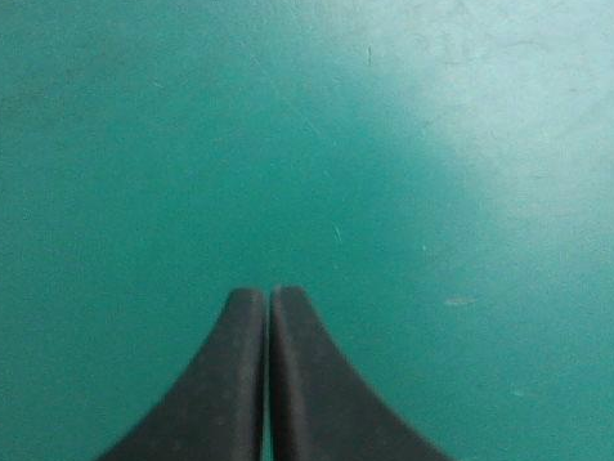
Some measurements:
(1) How far does the camera sit from the spot at 227,403, in cm? Format: JSON
Solution: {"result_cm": 8.0}
(2) Does the spot at 170,304 lie beyond 40 cm of the camera? Format: JSON
Solution: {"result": false}
(3) I need to know if the spot at 45,150 is closer than 60 cm to the camera. Format: JSON
Solution: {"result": true}
